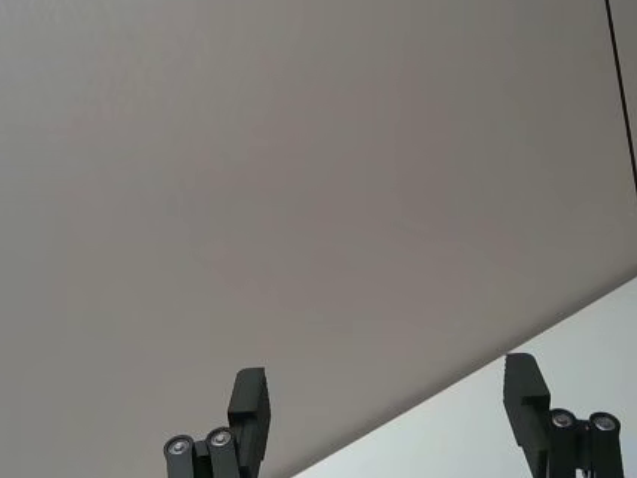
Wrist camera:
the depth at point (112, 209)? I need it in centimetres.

35.5 cm

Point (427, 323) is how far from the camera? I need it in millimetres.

466 mm

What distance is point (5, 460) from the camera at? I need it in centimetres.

36.1 cm

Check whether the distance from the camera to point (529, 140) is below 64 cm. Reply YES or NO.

YES

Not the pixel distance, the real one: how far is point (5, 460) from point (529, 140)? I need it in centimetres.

43.0 cm

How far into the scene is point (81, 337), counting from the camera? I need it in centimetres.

36.4 cm

